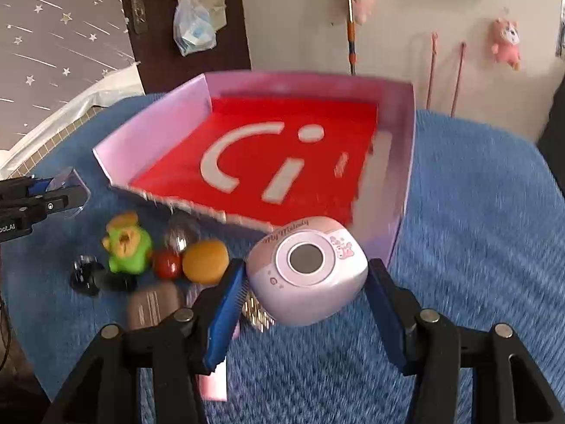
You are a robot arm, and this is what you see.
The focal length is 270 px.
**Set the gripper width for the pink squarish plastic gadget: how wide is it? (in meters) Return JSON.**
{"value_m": 0.047}

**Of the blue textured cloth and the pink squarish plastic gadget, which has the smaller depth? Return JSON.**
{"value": "pink squarish plastic gadget"}

